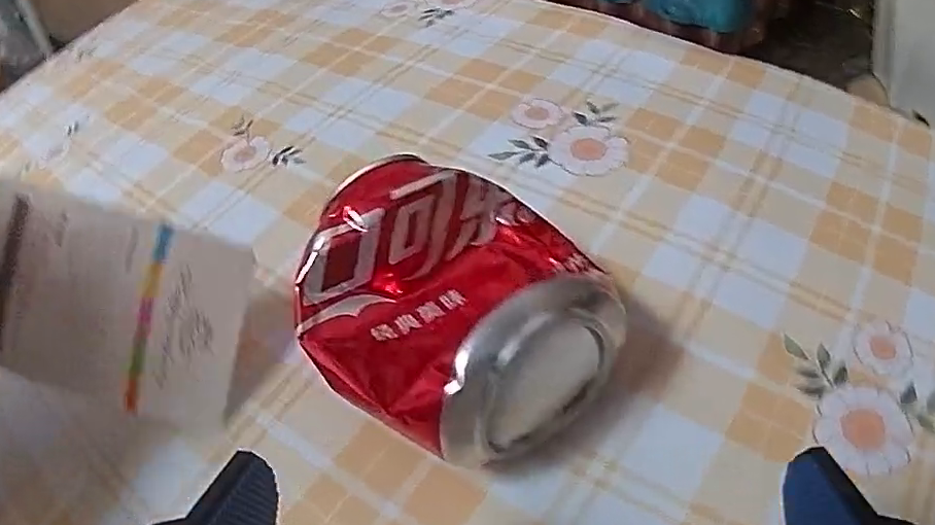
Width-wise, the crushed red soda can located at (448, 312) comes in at 10 cm.
